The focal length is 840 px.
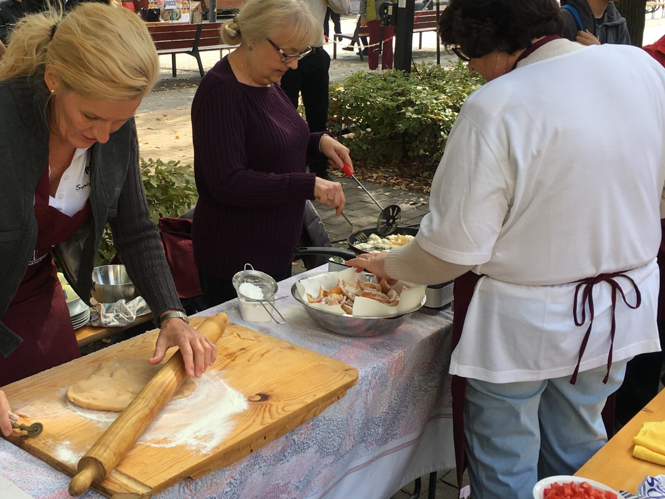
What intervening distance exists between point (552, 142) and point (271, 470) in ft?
3.09

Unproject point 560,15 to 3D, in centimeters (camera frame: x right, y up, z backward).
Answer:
(53, 55, -201)

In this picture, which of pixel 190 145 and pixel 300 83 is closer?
pixel 300 83

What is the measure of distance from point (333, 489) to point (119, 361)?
2.18ft

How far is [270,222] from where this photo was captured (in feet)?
9.35

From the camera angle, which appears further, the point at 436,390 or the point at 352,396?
the point at 436,390

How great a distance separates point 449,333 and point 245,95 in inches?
38.6

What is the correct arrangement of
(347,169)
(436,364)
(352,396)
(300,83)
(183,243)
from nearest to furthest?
(352,396), (436,364), (347,169), (183,243), (300,83)

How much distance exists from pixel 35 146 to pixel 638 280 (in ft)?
4.75

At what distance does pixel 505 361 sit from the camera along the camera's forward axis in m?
2.08

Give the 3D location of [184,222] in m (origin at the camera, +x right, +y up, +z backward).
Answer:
(-0.67, 0.12, -3.78)

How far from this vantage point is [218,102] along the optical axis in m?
2.65

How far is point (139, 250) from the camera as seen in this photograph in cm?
220

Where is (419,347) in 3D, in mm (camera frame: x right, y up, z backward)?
(240, -272, -2394)

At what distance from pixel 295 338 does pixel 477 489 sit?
62cm

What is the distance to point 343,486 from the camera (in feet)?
7.39

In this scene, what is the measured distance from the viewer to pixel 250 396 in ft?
6.21

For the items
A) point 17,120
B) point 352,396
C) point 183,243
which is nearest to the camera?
point 17,120

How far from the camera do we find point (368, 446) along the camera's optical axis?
90.2 inches

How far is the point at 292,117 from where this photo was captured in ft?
9.50

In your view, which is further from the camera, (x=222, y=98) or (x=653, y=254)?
(x=222, y=98)

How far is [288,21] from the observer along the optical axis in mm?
2608

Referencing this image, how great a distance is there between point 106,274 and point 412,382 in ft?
5.96
